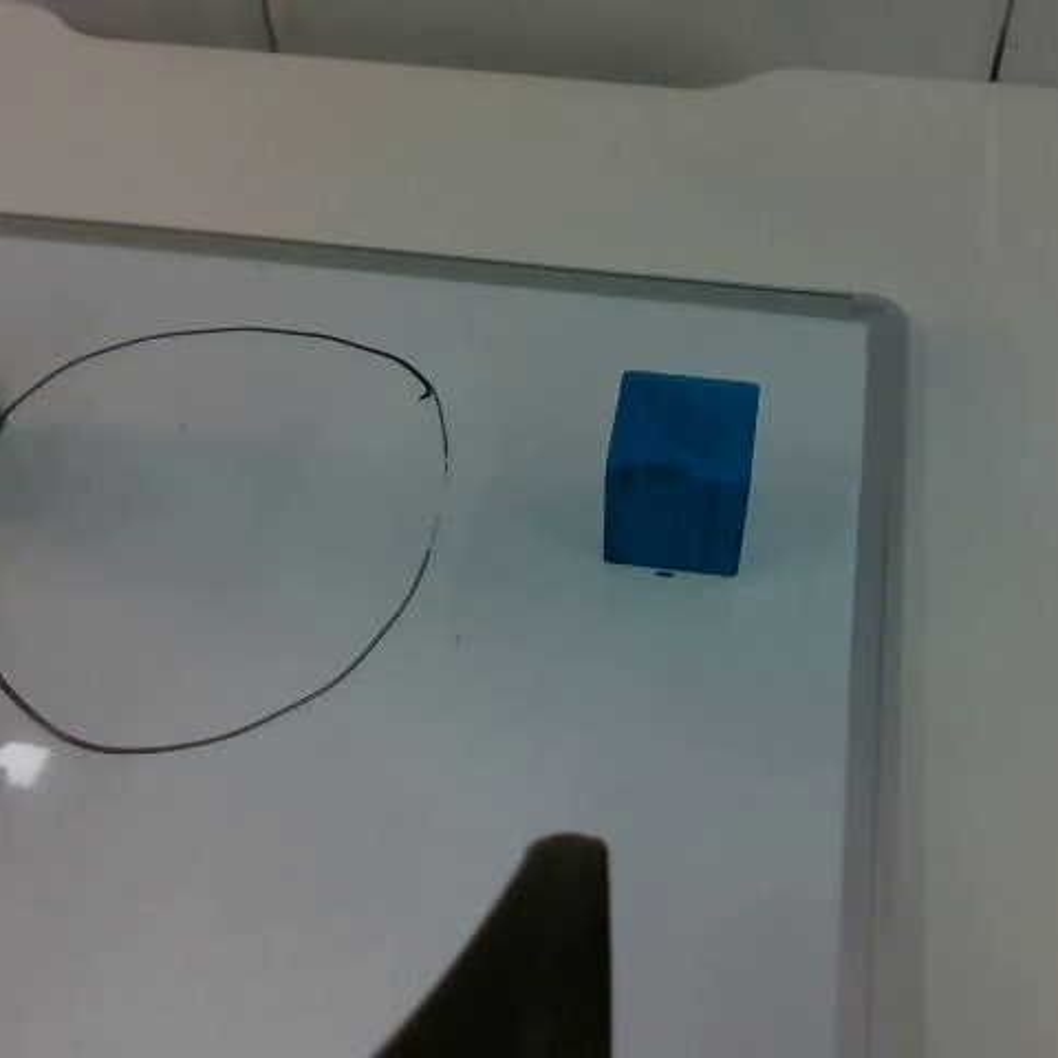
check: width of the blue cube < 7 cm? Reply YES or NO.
YES

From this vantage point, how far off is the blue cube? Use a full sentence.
The camera sees the blue cube at a depth of 44.4 cm.

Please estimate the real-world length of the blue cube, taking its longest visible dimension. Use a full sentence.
At its longest, the blue cube measures roughly 7.1 cm.

